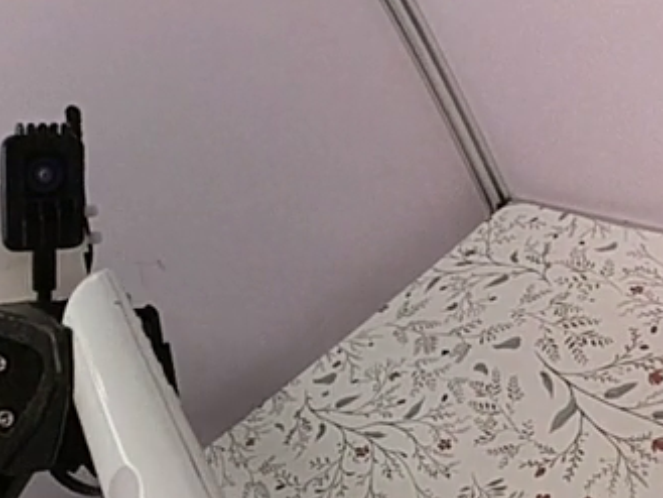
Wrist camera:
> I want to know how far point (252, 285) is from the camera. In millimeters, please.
850 mm
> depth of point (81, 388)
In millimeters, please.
182 mm
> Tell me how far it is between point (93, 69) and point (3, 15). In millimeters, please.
121 mm
